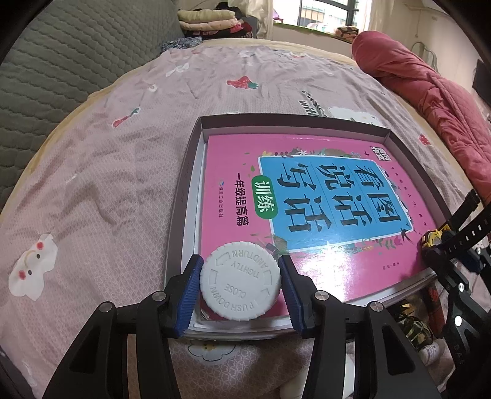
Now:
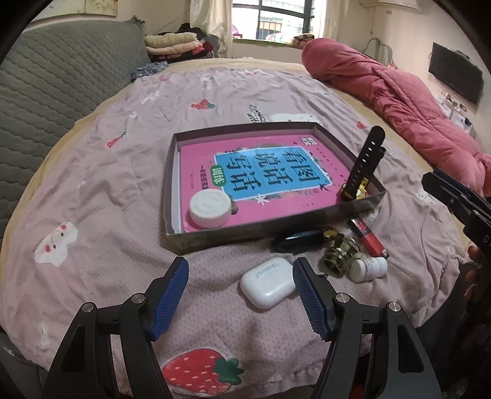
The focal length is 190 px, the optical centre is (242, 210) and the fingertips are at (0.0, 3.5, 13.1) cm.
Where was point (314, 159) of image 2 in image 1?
[391, 184]
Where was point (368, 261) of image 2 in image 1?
[431, 348]
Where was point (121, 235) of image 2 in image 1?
[102, 284]
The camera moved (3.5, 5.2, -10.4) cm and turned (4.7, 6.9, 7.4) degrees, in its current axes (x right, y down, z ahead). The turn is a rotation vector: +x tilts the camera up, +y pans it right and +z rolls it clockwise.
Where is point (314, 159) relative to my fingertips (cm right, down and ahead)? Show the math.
Match in image 1: (391, 184)
Lens distortion: too large to triangulate
Estimated depth ≈ 31.5 cm
Right of the camera ≈ 12.9 cm
Down from the camera ≈ -9.2 cm
From the fingertips = (right, down, depth) - fingertips = (12.9, -9.2, 31.5) - (0.0, 3.5, 13.1) = (12.9, -12.7, 18.4) cm
Between the fingers? no
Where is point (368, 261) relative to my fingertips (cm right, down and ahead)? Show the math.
Match in image 1: (431, 348)
Lens distortion: too large to triangulate
Estimated depth ≈ 17.7 cm
Right of the camera ≈ 14.4 cm
Down from the camera ≈ 5.9 cm
From the fingertips = (right, down, depth) - fingertips = (14.4, 5.9, 17.7) - (0.0, 3.5, 13.1) = (14.4, 2.4, 4.6) cm
Between the fingers? no
